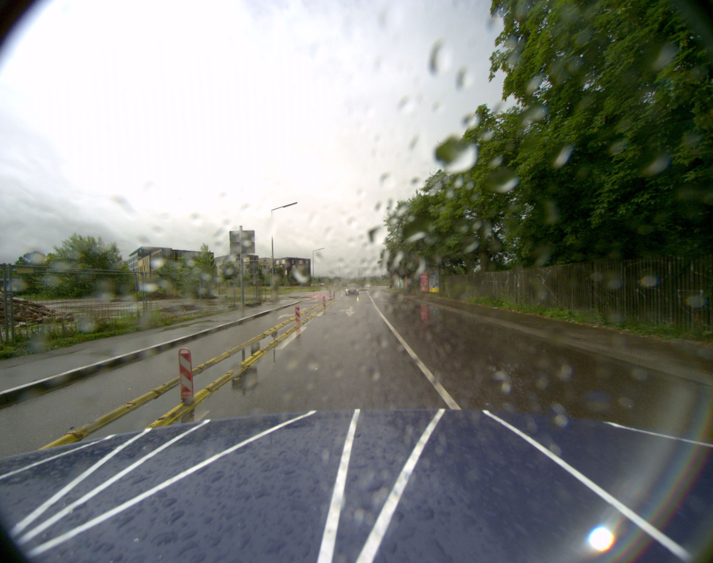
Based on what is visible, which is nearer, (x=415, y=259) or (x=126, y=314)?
(x=126, y=314)

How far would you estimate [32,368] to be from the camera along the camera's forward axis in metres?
5.17

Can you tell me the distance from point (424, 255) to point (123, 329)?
59.7ft

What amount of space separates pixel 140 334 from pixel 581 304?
1507 cm

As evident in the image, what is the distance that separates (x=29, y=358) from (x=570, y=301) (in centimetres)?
1550

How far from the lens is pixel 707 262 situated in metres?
5.56

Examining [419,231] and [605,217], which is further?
[419,231]

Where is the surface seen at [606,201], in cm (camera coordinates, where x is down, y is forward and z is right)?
(-169, 510, 506)

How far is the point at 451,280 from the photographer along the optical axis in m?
20.9

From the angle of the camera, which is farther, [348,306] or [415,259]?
[415,259]

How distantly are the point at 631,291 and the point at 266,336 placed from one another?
35.2ft

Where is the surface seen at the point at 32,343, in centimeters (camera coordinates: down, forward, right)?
(140, 598, -777)

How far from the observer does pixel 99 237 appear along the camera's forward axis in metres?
34.3

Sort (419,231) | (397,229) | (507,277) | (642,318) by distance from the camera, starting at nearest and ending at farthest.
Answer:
(642,318) → (507,277) → (419,231) → (397,229)

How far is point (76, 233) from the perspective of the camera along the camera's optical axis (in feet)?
111

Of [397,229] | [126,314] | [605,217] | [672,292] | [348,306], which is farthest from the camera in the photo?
[397,229]

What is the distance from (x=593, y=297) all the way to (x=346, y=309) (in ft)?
37.0

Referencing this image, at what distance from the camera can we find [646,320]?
266 inches

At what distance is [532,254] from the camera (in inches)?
337

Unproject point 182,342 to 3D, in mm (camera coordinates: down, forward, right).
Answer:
(1728, 7404, -5193)

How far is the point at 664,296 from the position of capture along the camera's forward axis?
634 cm

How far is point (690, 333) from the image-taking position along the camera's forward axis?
5732mm

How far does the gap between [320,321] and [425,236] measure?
12491 mm
